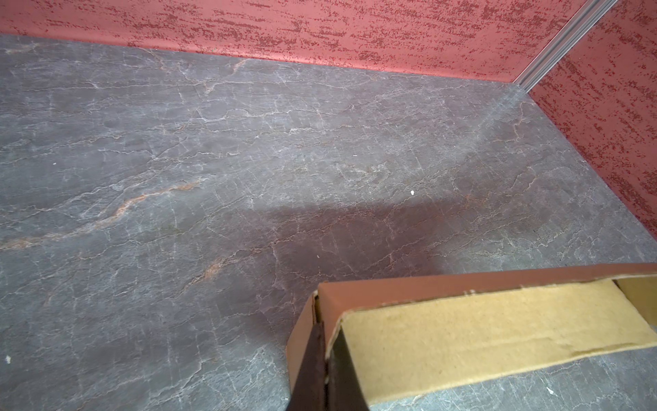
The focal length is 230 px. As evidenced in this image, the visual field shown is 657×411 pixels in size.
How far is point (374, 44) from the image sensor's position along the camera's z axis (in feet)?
1.527

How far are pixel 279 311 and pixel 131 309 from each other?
127 mm

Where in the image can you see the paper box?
(462, 331)

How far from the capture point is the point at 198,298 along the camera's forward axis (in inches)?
8.50

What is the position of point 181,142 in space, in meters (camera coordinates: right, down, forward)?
(-0.184, -0.073, 0.295)

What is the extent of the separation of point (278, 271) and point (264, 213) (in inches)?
2.60

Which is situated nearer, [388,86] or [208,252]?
[208,252]

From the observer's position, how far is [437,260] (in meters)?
0.291

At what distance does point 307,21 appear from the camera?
1.340 ft

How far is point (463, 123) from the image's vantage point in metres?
0.455

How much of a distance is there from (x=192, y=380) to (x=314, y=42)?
49.8 cm

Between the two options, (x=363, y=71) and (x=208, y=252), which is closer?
(x=208, y=252)

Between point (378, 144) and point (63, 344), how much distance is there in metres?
0.399

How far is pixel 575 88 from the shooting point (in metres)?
0.543

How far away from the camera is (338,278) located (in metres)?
0.253

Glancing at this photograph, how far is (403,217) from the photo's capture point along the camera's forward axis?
12.34 inches

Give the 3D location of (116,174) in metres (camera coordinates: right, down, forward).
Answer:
(-0.233, -0.030, 0.256)

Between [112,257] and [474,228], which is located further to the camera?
[474,228]
